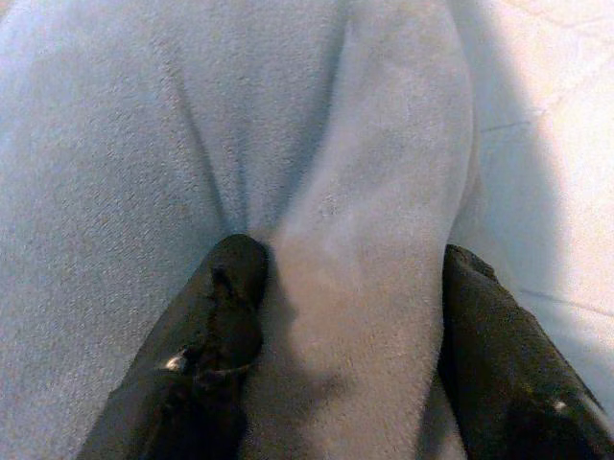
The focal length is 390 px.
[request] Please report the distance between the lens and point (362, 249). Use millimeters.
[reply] 88
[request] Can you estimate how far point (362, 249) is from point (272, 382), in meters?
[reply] 0.034
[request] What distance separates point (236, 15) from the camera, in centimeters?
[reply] 9.7
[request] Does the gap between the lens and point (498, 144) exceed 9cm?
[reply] Yes
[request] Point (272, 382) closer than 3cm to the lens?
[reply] No
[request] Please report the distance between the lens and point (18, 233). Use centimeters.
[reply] 8.7
